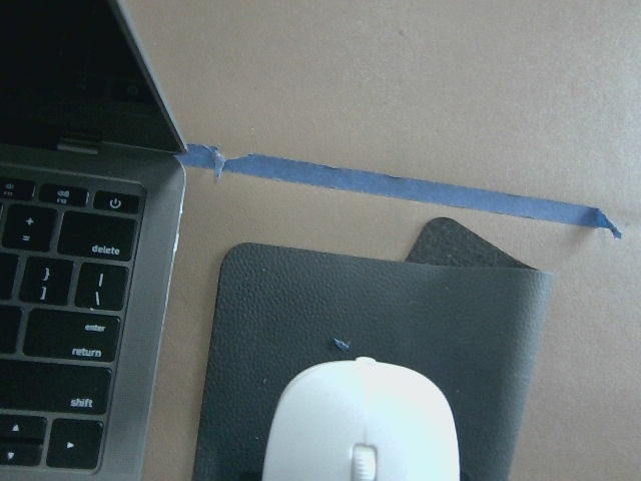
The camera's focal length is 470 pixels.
**Question:** What's the z-distance of the spot at pixel (266, 419) from the camera in inches? Number only.
**Answer:** 7.2

**Question:** I'm trying to tell which is farther from the camera, the spot at pixel (279, 465) or the spot at pixel (138, 177).
**Answer:** spot at pixel (138, 177)

**Question:** Distance of the spot at pixel (527, 449) from camera < 5.8 inches? True or false?
**Answer:** false

**Question:** Tell me how far into the scene the spot at pixel (283, 78) sits, measured from the camera. I need it in inches. Number only.
**Answer:** 8.2

**Question:** How far back from the lens is the spot at pixel (305, 336) in inches? Number only.
**Answer:** 7.5

**Question:** I want to know how far the spot at pixel (607, 422) is from the camera. I need it in inches. Number only.
**Answer:** 8.3

